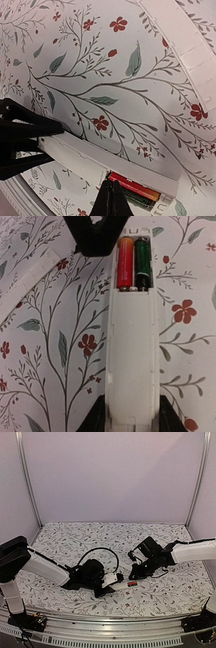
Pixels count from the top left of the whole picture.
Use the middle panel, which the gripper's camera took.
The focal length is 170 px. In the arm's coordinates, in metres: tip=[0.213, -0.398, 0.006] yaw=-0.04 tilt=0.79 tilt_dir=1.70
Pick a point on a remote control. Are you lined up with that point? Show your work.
Remote control: pixel (132, 364)
Spot straight below the gripper: (131, 402)
Offset right in the picture ~ 0.004 m
Offset up in the picture ~ 0.023 m
Picture right, in the arm's axes = (cos(yaw), sin(yaw)) = (cos(-0.04), sin(-0.04)) = (0.999, -0.040)
Picture up, in the arm's axes = (-sin(yaw), cos(yaw)) = (0.040, 0.999)
Move = offset right * picture right + offset up * picture up = 0.004 * (0.999, -0.040) + 0.023 * (0.040, 0.999) = (0.005, 0.023) m
Target = tip + move = (0.213, -0.398) + (0.005, 0.023) = (0.218, -0.375) m
Length of the move = sqrt(0.005**2 + 0.023**2) = 0.024 m
Lined up (within 0.02 m)? 0.024 >= 0.02, so no
